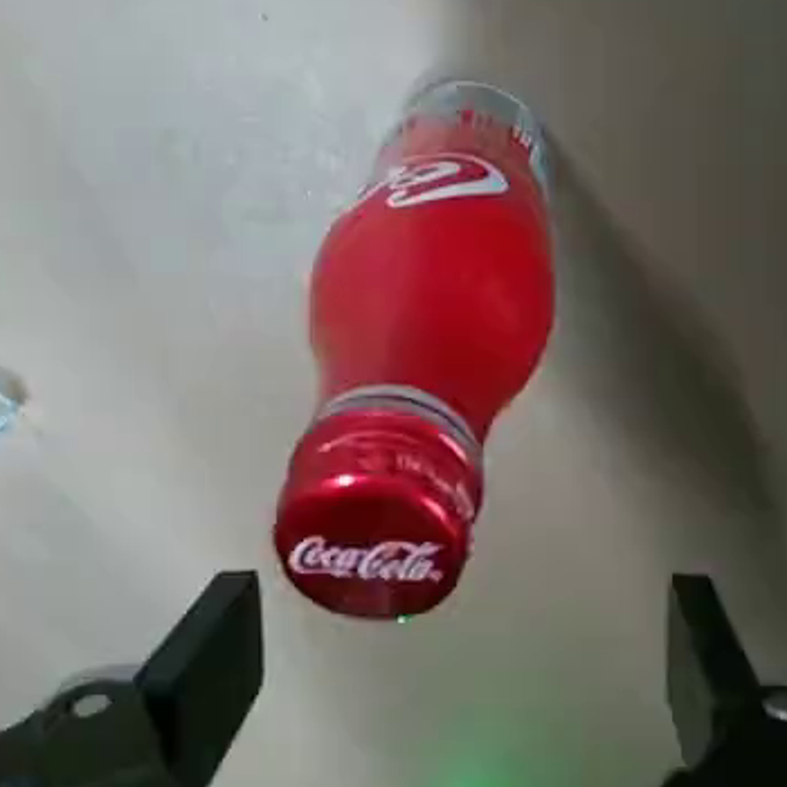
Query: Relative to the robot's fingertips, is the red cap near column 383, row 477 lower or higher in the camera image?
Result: Higher.
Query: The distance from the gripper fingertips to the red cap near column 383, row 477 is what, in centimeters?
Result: Roughly 5 centimeters.
